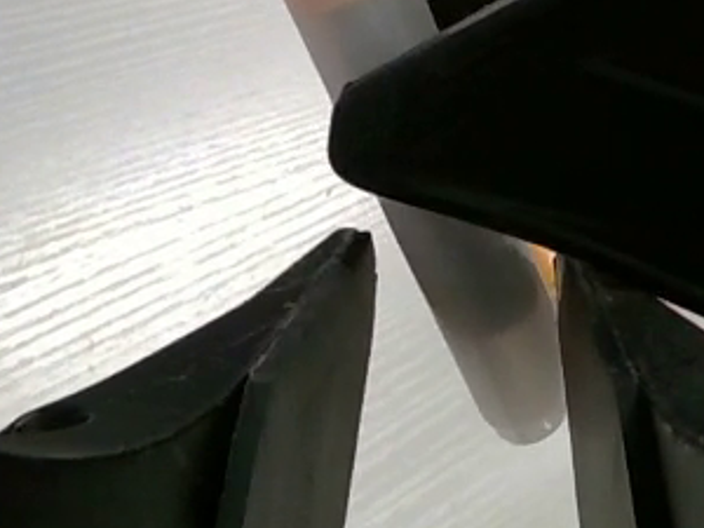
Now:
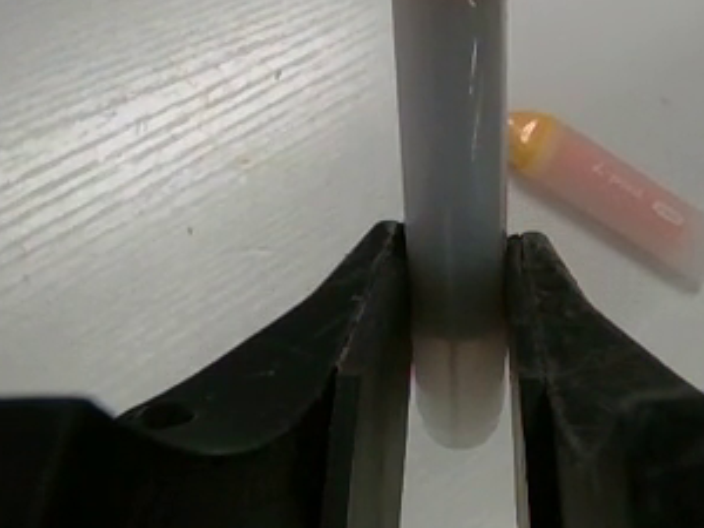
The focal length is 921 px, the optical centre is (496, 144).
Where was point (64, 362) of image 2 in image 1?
hidden
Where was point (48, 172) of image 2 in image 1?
[118, 270]
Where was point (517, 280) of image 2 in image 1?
on the gripper
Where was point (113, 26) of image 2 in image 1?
[185, 141]
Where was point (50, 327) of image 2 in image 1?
hidden
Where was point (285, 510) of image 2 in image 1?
on the gripper
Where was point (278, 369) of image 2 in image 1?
on the gripper
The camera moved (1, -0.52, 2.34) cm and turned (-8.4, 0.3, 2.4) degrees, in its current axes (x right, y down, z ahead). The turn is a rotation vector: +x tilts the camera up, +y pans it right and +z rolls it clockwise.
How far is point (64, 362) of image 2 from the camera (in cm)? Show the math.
In image 1: hidden, so can't triangulate
Depth: about 23.2 cm
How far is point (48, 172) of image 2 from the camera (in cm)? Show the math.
In image 1: (118, 270)
Lens distortion: small
Without the rotation = (118, 270) rotated by (8.4, -0.3, -2.4) degrees = (119, 150)
Disparity in x = 119 - 48 = 71 px
Pixels from centre = 119 - 496 = -377 px
Depth = (focal length * move right - pixels from centre * move ahead) / disparity = (921 * 1 - (-377) * 2.34) / 71 = (921 - (-882.18)) / 71 = 1803.18 / 71 = 25.4 cm
